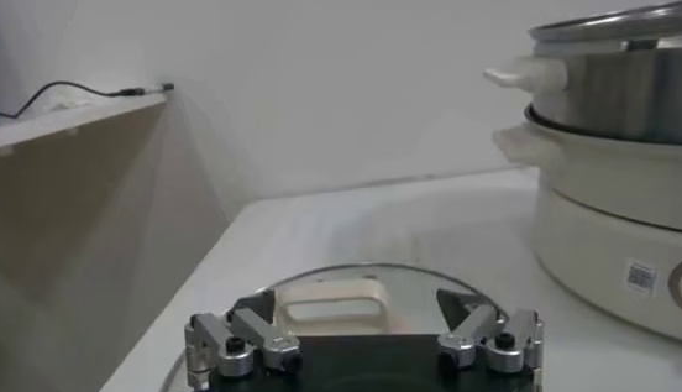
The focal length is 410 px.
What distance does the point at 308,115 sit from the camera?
0.686 meters

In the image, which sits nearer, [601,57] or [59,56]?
[601,57]

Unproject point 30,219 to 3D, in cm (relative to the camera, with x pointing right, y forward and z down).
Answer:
(-63.4, 81.0, 4.8)

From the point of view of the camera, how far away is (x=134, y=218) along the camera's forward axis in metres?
0.785

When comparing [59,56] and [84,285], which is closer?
[59,56]

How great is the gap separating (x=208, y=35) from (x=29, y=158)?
0.439 metres

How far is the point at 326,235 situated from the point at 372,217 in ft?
0.251

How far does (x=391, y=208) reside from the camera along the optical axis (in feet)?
1.990

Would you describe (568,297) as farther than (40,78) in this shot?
No

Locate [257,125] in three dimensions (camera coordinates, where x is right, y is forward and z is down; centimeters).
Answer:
(-14.4, 70.0, -12.0)

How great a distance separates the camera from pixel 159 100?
66.3 centimetres

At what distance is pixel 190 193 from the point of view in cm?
75.6

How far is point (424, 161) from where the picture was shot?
69.0cm

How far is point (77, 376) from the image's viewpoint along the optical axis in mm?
942

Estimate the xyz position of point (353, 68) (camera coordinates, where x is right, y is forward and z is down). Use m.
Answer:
(0.020, 0.653, -0.202)

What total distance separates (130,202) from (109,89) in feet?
0.687

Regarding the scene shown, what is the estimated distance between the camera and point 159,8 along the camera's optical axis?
0.655 meters

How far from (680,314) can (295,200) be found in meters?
0.536

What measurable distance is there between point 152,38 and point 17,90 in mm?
288

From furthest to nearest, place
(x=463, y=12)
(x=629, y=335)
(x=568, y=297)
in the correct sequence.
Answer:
(x=463, y=12) > (x=568, y=297) > (x=629, y=335)

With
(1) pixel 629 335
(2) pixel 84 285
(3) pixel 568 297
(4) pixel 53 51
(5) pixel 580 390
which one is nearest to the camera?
(5) pixel 580 390

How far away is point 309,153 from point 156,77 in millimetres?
292

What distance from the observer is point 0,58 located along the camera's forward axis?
71.0cm
